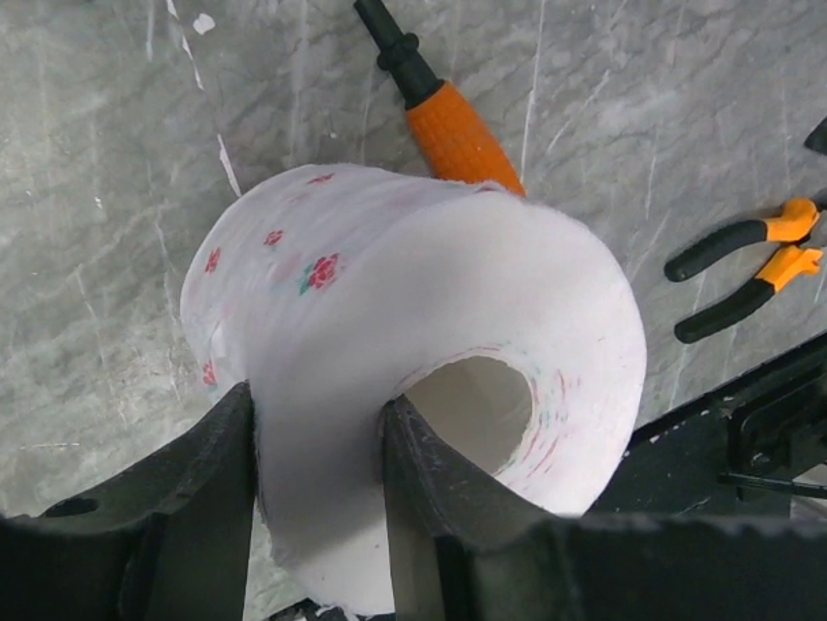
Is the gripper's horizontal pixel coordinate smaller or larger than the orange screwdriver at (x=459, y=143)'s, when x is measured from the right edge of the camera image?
larger
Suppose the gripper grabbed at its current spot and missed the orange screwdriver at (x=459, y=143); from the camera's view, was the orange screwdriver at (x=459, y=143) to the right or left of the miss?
right
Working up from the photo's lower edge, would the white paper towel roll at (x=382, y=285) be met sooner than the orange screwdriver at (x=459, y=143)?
yes
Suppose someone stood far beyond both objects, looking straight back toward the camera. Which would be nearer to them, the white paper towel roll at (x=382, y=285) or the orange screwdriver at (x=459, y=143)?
the orange screwdriver
